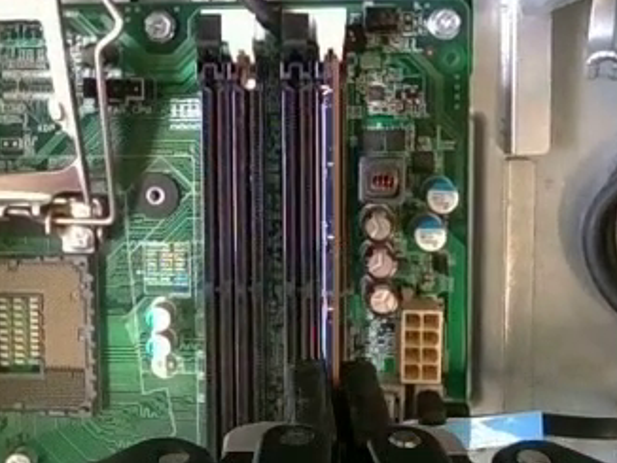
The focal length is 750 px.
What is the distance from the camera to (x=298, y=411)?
143mm

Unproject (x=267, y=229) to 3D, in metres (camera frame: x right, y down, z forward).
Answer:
(-0.010, -0.001, 0.190)

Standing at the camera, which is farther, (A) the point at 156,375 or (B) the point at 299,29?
(A) the point at 156,375

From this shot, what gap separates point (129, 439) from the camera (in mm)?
205

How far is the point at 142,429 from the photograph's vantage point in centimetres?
20.5

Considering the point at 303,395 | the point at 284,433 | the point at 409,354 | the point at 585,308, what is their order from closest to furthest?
the point at 284,433, the point at 303,395, the point at 409,354, the point at 585,308

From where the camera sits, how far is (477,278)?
0.676 feet

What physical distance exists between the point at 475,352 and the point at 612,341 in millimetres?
39

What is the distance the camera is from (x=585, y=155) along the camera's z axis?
0.20m

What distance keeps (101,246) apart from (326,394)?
0.08m

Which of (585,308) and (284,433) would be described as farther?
(585,308)

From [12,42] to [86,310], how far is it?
2.86 inches

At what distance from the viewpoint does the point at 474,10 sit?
0.19m

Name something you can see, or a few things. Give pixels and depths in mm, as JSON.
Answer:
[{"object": "open processor socket", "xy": [19, 325], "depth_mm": 199}]

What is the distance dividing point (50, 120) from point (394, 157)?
90mm

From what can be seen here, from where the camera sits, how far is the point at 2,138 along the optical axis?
0.19 metres

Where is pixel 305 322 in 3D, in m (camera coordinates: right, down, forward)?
(-0.001, 0.023, 0.193)

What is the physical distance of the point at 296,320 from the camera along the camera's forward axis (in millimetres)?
193
